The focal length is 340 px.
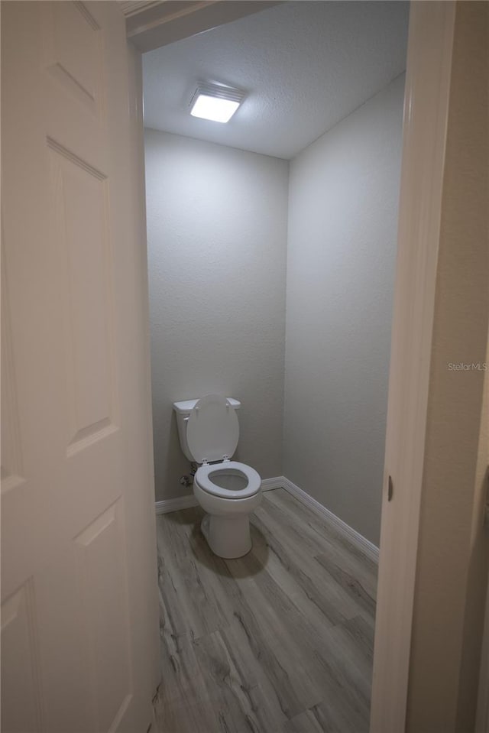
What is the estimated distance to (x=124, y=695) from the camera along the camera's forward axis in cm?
94

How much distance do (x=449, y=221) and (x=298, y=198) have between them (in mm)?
1840

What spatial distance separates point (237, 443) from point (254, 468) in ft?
1.16

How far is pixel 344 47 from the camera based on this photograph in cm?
138

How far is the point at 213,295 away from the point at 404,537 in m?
1.86

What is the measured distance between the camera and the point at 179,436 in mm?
2271

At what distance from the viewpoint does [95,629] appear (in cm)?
80

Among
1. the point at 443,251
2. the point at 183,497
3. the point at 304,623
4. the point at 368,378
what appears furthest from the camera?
the point at 183,497

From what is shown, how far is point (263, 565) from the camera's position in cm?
182

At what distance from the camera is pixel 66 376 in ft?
2.26

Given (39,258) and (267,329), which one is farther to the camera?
(267,329)

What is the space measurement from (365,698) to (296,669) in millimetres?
246

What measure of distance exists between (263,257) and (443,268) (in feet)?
5.96

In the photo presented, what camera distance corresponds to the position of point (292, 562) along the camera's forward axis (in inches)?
72.6

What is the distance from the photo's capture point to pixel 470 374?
771 millimetres

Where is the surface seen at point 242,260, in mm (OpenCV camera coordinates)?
(-13, -746, 2373)

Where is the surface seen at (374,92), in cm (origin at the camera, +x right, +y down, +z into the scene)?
(65, -137, 169)

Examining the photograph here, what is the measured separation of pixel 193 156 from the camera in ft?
7.08

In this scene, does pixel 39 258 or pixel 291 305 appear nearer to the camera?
pixel 39 258

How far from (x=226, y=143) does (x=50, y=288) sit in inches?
80.2

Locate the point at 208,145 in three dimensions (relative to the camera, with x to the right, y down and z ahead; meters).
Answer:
(-0.23, -1.43, 2.18)

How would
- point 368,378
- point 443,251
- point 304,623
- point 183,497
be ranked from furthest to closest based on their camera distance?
point 183,497 > point 368,378 > point 304,623 > point 443,251

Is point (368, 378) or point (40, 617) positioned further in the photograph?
point (368, 378)
